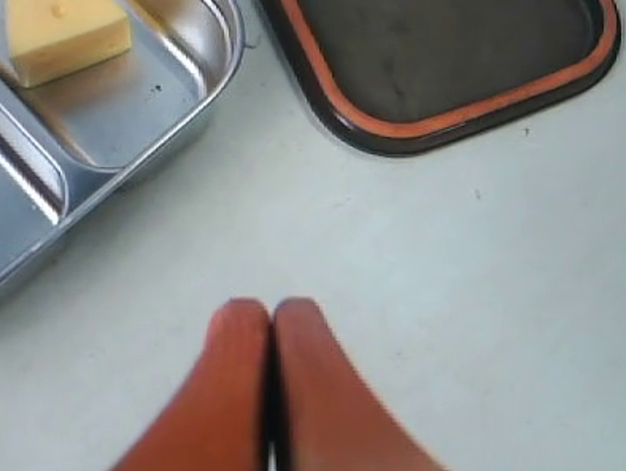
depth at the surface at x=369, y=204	0.344m
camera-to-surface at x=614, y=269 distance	0.350m
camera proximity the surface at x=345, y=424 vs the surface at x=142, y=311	the surface at x=345, y=424
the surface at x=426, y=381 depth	0.327m
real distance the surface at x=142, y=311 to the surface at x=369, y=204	0.107m
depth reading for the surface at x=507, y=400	0.330m
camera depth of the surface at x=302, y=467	0.077m
